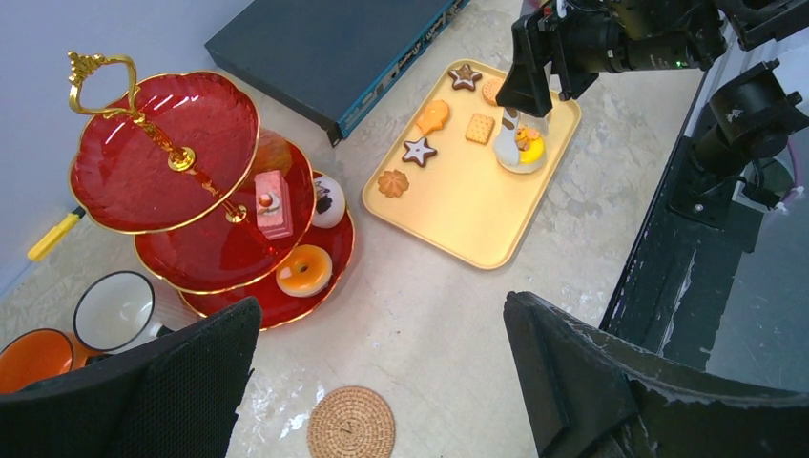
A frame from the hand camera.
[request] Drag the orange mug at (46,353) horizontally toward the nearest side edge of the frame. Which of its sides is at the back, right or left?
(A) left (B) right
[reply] B
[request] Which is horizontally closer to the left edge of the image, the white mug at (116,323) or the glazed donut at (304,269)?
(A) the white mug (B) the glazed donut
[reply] A
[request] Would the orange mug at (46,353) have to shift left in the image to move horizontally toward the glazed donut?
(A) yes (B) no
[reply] B
